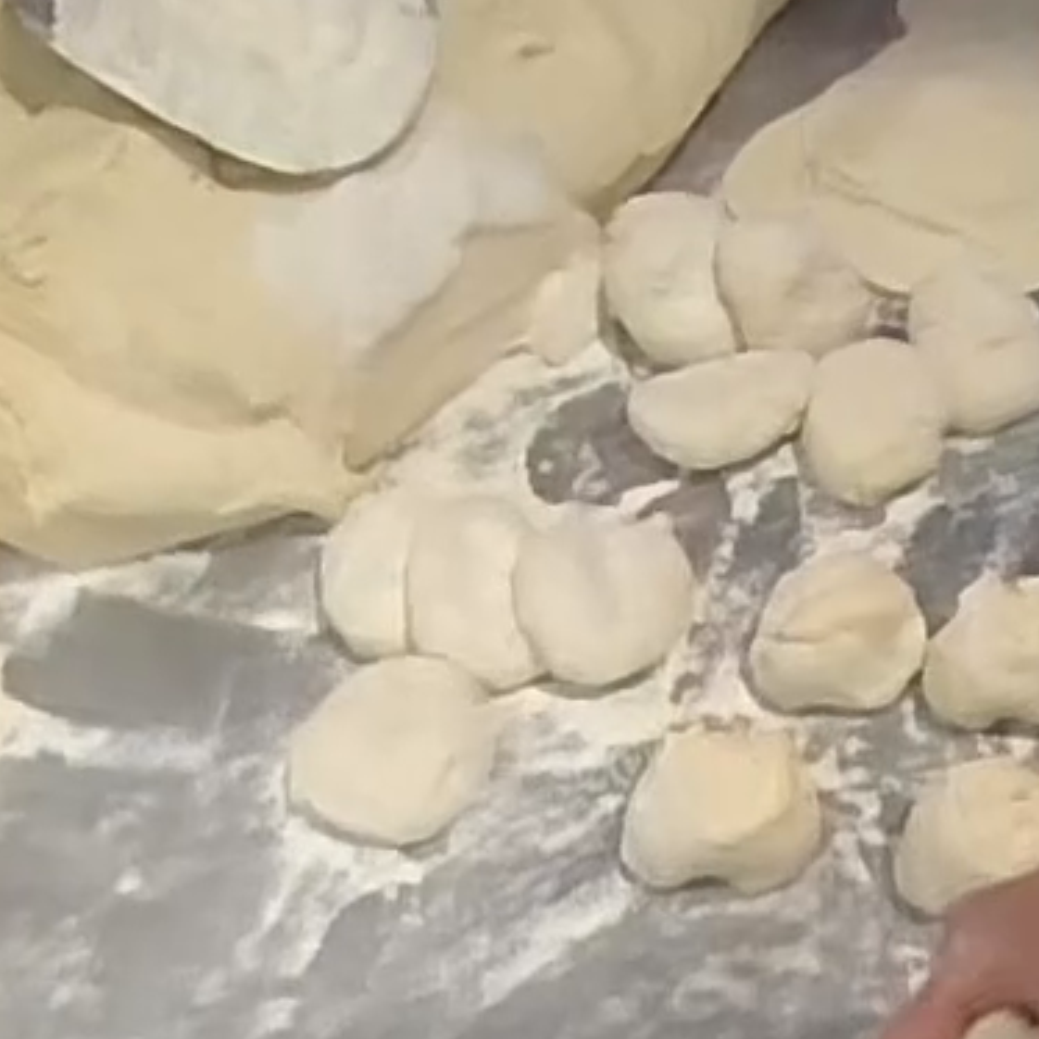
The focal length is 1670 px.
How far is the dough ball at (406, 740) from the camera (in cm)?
55.7
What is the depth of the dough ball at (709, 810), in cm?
52.7
